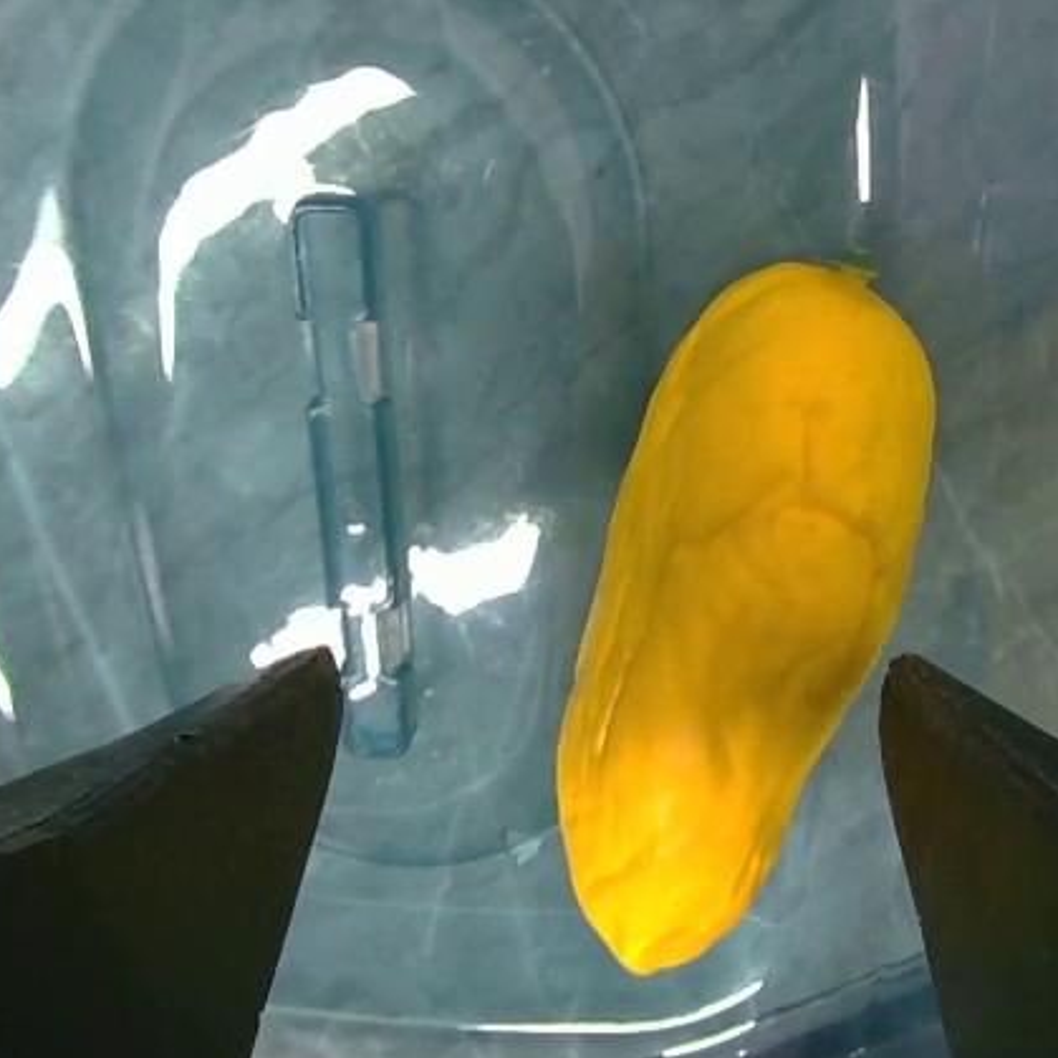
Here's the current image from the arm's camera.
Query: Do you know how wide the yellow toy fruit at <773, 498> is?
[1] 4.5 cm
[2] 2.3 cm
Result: 1
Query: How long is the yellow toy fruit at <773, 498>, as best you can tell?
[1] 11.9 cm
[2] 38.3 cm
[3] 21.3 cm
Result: 1
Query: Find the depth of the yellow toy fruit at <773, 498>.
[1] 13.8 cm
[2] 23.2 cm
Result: 1
